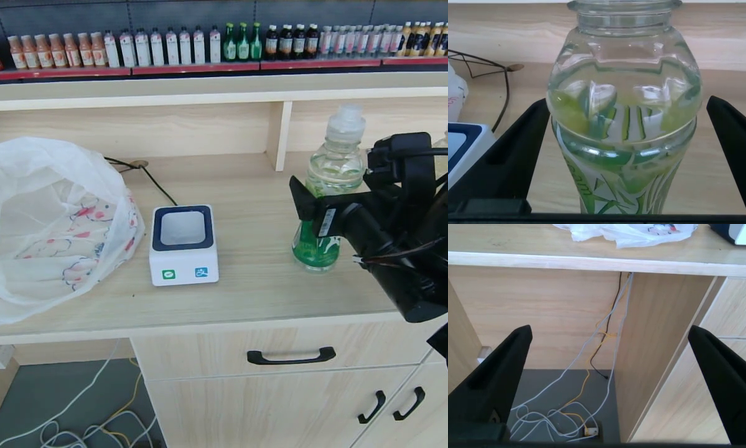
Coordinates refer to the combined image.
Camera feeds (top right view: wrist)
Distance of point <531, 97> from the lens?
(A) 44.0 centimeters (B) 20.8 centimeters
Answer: (A)
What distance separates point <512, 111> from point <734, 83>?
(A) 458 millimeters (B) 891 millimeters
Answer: (A)
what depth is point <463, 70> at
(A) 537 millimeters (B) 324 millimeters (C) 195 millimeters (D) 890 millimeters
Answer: (A)
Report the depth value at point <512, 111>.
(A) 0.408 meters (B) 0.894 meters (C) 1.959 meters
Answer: (A)
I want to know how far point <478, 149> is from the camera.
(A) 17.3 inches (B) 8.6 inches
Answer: (B)
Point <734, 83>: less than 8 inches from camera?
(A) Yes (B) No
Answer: (B)
